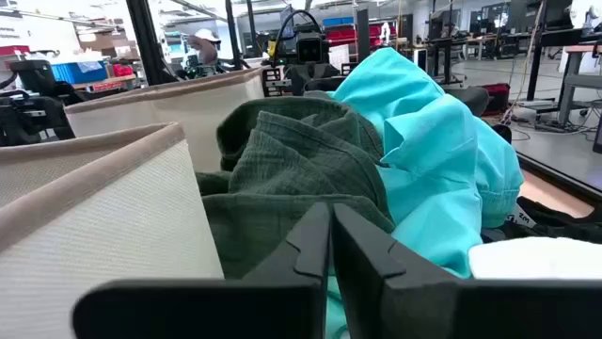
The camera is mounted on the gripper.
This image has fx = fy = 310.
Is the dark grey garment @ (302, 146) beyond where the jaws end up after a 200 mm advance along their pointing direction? nope
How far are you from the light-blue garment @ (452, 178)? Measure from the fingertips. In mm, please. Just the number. 154
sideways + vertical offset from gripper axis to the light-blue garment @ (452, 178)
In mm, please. right: 102, down: 28
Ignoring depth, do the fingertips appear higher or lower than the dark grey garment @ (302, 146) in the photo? lower
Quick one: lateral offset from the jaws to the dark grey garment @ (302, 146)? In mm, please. left: 8
